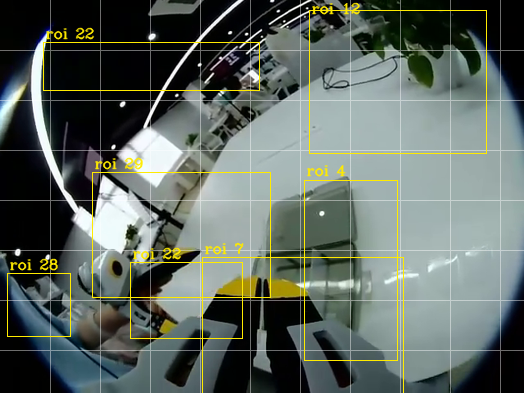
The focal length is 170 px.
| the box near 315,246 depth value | 0.7 feet. |
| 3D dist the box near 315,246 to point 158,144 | 19.2 feet. |
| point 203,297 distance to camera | 1.3 feet. |
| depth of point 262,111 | 6.9 feet. |
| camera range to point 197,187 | 14.2 feet. |
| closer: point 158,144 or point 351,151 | Point 351,151. |
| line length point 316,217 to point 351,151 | 0.6 feet. |
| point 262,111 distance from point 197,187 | 9.6 feet. |
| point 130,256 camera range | 6.9 feet. |
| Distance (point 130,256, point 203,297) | 8.8 feet. |
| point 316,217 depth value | 0.9 feet. |
